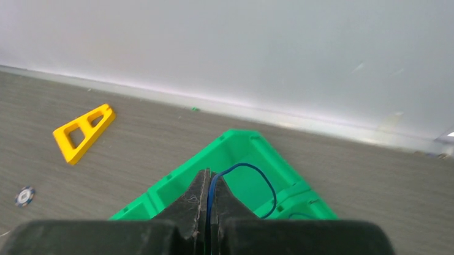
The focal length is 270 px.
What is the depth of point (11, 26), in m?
0.534
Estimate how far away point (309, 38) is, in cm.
30.6
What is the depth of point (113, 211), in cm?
44.5
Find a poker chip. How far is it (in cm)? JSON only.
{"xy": [24, 197], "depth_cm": 50.4}
